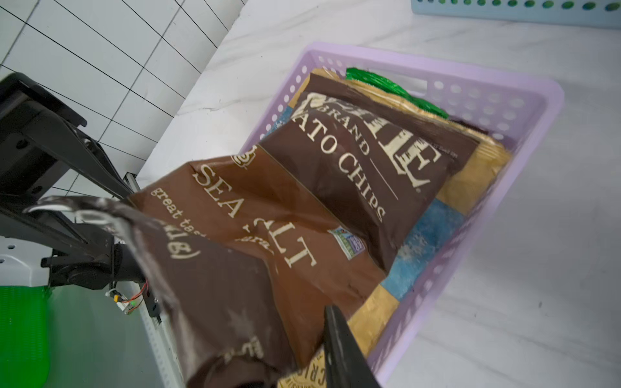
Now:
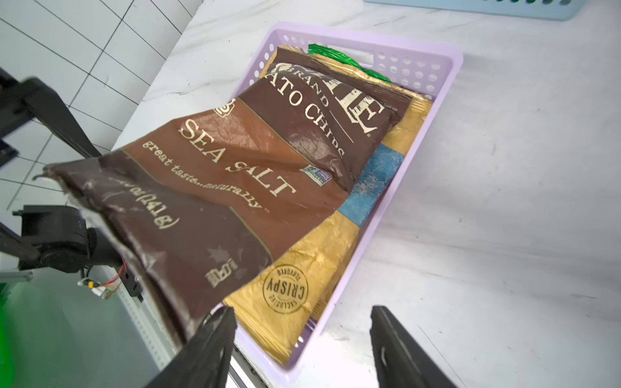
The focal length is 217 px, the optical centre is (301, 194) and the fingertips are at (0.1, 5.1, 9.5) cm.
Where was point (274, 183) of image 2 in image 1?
[292, 247]
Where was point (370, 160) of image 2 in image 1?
[418, 221]
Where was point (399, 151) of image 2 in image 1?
[458, 210]
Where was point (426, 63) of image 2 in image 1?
[502, 97]
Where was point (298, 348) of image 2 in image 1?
out of view
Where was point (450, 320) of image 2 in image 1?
out of view
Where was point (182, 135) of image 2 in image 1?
[196, 181]
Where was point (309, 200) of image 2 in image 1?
[329, 279]
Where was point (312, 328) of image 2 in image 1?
out of view
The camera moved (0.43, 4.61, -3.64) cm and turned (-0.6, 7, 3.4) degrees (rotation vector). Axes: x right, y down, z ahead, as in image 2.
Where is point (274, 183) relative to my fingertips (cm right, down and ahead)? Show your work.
Match in image 1: (292, 247)
Lens distortion: small
With the camera's turn undone = (292, 247) rotated by (0.6, -7, -3.4) degrees = (268, 246)
Disparity in y = 246 - 183 = 63 px
Pixels from centre = 246 - 194 = 52 px
Depth = (focal length · move down - pixels from centre · move ahead) / disparity = (217 · 4.61 - 52 · (-3.64)) / 63 = (1000.37 - (-189.28)) / 63 = 1189.65 / 63 = 18.9 cm
Right of the camera = (x - centre x) · depth / focal length = (274 - 301) · 18.9 / 217 = -2.4 cm
Down from the camera = (y - centre y) · depth / focal length = (183 - 194) · 18.9 / 217 = -1.0 cm
From the fingertips = (right, down, depth) - fingertips = (-2.4, -1.0, 18.9) - (0.1, 5.1, 9.5) = (-2.5, -6.1, 9.4) cm
If I closed now, would that point be between the fingertips? no
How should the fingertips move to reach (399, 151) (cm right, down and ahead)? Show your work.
Match in image 1: (458, 210)
Lens distortion: small
With the camera's turn undone = (458, 210) rotated by (0.6, -7, -3.4) degrees = (421, 199)
Disparity in y = 199 - 151 = 48 px
Pixels from centre = 199 - 194 = 5 px
Depth = (focal length · move down - pixels from centre · move ahead) / disparity = (217 · 4.61 - 5 · (-3.64)) / 48 = (1000.37 - (-18.2)) / 48 = 1018.57 / 48 = 21.2 cm
Right of the camera ≈ 9.5 cm
Down from the camera ≈ -3.9 cm
From the fingertips = (right, down, depth) - fingertips = (9.5, -3.9, 21.2) - (0.1, 5.1, 9.5) = (9.4, -9.0, 11.7) cm
If I closed now, would that point be between the fingertips? no
